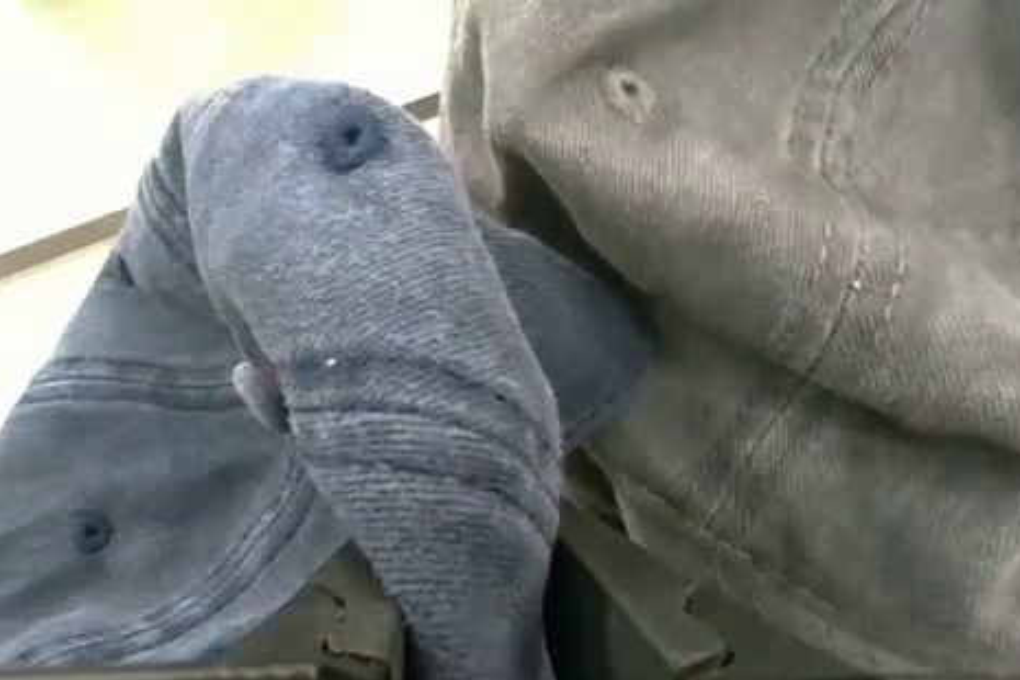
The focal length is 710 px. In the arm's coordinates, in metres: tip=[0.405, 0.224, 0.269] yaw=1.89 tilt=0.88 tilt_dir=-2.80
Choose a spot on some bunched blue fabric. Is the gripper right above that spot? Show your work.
Bunched blue fabric: at (420, 439)
Where the gripper would land: (490, 524)
Error right in the image ≈ -0.009 m
Error up in the image ≈ -0.002 m
Image right, in the arm's axes = (cos(yaw), sin(yaw)) = (cos(1.89), sin(1.89)) = (-0.314, 0.949)
Image up, in the arm's axes = (-sin(yaw), cos(yaw)) = (-0.949, -0.314)
Move = error right × image right + error up × image up = -0.009 × (-0.314, 0.949) + (-0.002) × (-0.949, -0.314) = (0.005, -0.008) m
New position = tip + move = (0.405, 0.224) + (0.005, -0.008) = (0.410, 0.216) m
Length of the move = √(0.005² + (-0.008)²) = 0.009 m
Lined up (within 0.02 m)? 0.009 < 0.02, so yes
